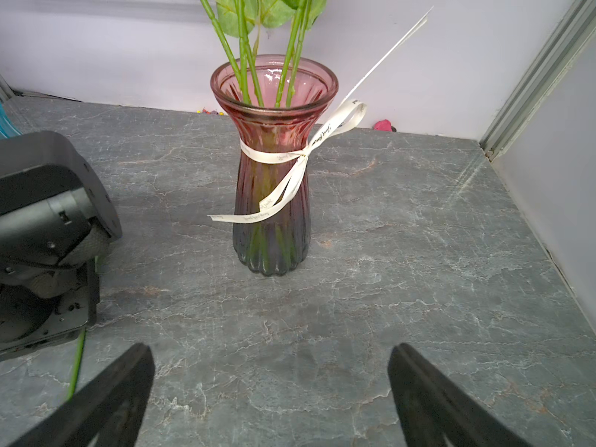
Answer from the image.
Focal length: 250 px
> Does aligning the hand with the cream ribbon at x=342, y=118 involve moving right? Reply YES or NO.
YES
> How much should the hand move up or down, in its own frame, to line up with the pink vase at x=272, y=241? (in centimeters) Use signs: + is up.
-6
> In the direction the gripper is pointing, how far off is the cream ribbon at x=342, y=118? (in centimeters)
16
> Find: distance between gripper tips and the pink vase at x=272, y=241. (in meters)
0.19
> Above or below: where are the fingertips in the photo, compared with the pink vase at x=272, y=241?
below
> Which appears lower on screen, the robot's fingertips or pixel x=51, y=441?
pixel x=51, y=441
